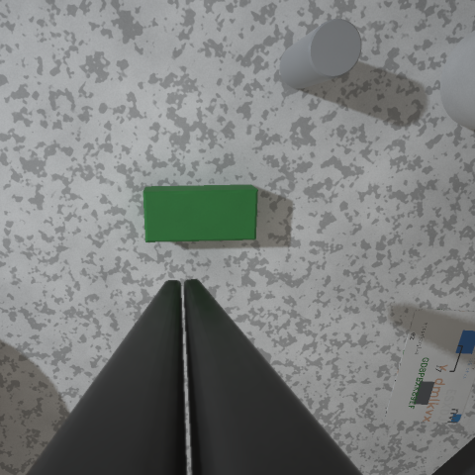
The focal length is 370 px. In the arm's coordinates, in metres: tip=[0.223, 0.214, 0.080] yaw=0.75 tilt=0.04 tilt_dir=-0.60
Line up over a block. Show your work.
Block: at (200, 213)
Going straight down, the gripper lands at: (178, 230)
Error right in the image ≈ 0.012 m
Error up in the image ≈ 0.008 m
Image right, in the arm's axes = (cos(yaw), sin(yaw)) = (cos(0.75), sin(0.75)) = (0.732, 0.682)
Image up, in the arm's axes = (-sin(yaw), cos(yaw)) = (-0.682, 0.732)
Move = error right * image right + error up * image up = 0.012 * (0.732, 0.682) + 0.008 * (-0.682, 0.732) = (0.003, 0.014) m
Goal = tip + move = (0.223, 0.214) + (0.003, 0.014) = (0.226, 0.228) m
Distance to move = sqrt(0.003^2 + 0.014^2) = 0.014 m
Lined up already (within 0.02 m)? 0.014 < 0.02, so yes
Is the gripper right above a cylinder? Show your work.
Cylinder: at (322, 54)
Going straight down, the gripper lands at: (178, 230)
Error right in the image ≈ 0.062 m
Error up in the image ≈ 0.078 m
Image right, in the arm's axes = (cos(yaw), sin(yaw)) = (cos(0.75), sin(0.75)) = (0.732, 0.682)
Image up, in the arm's axes = (-sin(yaw), cos(yaw)) = (-0.682, 0.732)
Move = error right * image right + error up * image up = 0.062 * (0.732, 0.682) + 0.078 * (-0.682, 0.732) = (-0.008, 0.099) m
Goal = tip + move = (0.223, 0.214) + (-0.008, 0.099) = (0.215, 0.313) m
Distance to move = sqrt((-0.008)^2 + 0.099^2) = 0.099 m
Lined up (within 0.02 m)? 0.099 >= 0.02, so no
